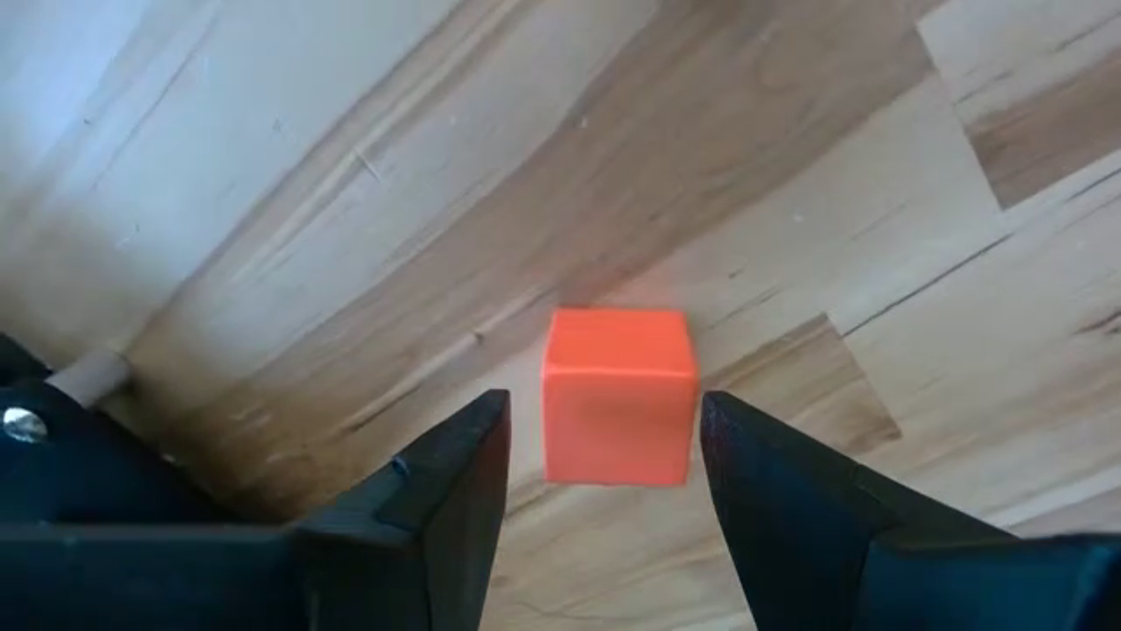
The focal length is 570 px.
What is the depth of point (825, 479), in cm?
7.0
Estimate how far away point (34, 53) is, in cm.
12.9
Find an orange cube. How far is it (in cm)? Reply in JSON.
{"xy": [613, 395], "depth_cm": 11.2}
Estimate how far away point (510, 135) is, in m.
0.128
